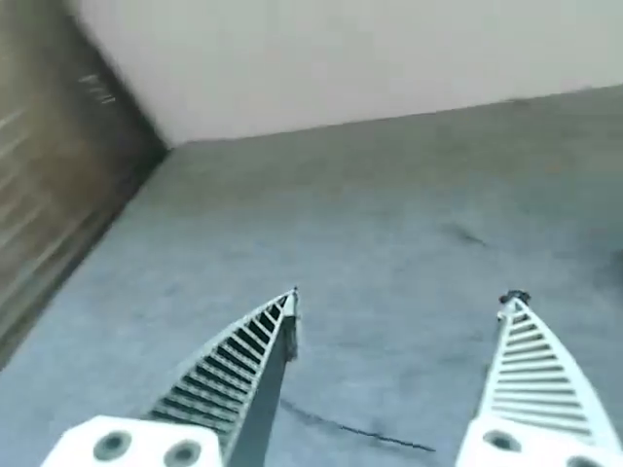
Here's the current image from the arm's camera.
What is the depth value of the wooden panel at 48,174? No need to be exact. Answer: 0.52 m.
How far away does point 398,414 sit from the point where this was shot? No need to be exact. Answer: 0.26 m.
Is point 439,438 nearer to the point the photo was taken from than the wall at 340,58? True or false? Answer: True.
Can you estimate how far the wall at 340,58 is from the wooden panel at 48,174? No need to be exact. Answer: 0.37 m.
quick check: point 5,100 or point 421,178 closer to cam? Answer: Point 421,178.
